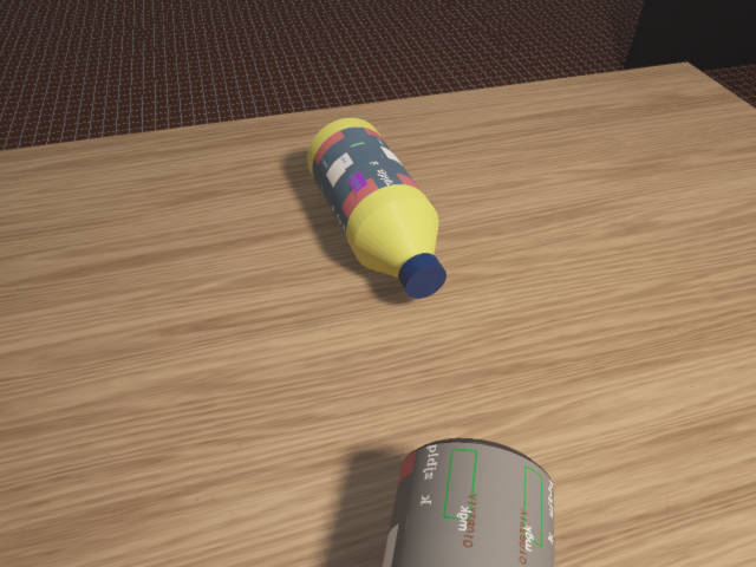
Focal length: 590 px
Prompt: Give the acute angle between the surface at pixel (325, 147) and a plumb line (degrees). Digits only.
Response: 46

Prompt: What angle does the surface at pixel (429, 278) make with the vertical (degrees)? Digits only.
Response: 0

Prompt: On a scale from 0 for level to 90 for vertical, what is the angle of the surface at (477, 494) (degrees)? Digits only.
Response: 2

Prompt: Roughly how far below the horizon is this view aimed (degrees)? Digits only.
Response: 45

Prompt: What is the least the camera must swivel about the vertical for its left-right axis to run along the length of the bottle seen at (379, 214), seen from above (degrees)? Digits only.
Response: 69

